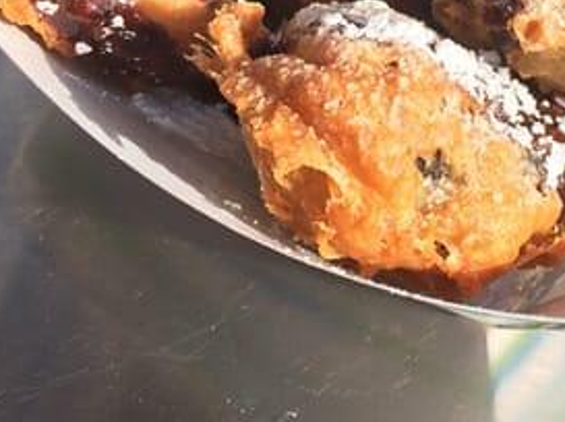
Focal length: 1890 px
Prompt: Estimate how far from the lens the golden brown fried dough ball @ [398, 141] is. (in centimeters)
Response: 29

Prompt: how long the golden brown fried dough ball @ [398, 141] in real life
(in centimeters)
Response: 6

